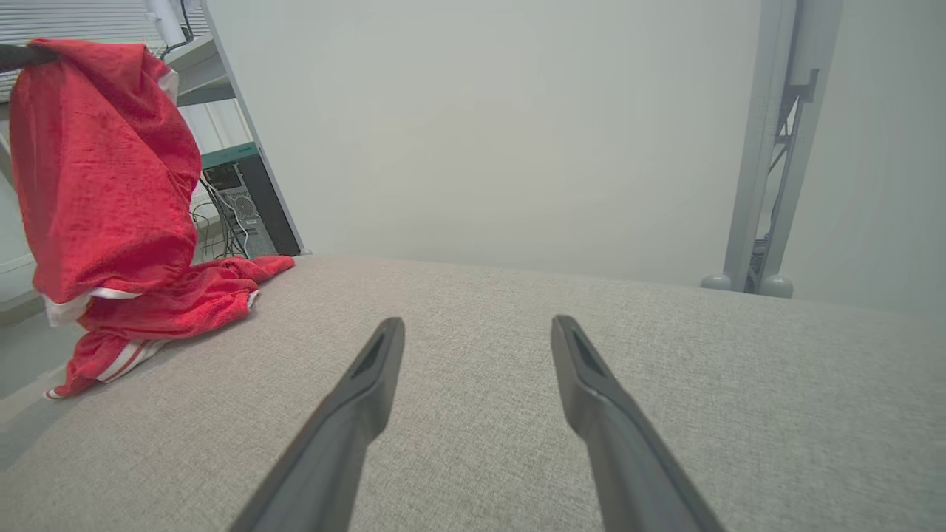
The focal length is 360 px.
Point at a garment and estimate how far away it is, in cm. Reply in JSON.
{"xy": [103, 185], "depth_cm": 28.3}
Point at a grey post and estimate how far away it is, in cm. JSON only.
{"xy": [768, 148], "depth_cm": 43.4}
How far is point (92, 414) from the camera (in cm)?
26.0
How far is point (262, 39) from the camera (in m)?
0.70
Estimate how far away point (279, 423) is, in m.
0.21
